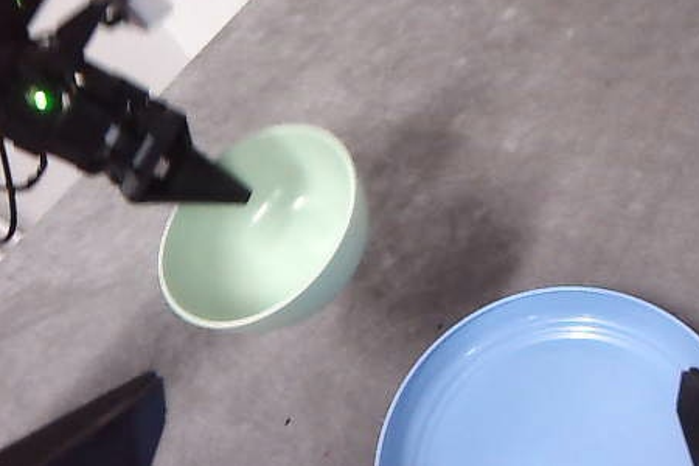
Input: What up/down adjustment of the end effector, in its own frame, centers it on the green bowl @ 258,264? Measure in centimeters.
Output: 11.8 centimetres down
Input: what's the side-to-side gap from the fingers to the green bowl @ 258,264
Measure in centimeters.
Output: 10.7 centimetres to the left
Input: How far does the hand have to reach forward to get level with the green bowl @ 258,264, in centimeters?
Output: 31.4 centimetres
